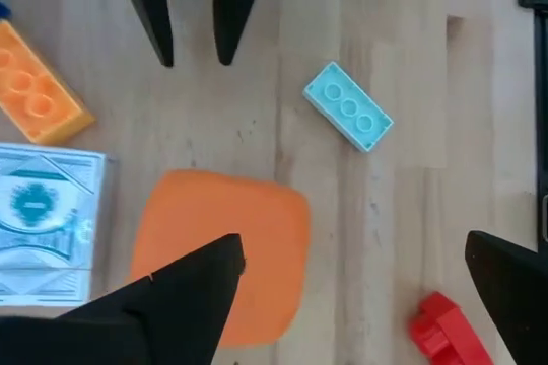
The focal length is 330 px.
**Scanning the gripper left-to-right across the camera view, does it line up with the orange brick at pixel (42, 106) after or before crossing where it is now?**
Before

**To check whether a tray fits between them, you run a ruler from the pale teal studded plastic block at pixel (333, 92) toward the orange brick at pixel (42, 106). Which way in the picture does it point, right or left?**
Left

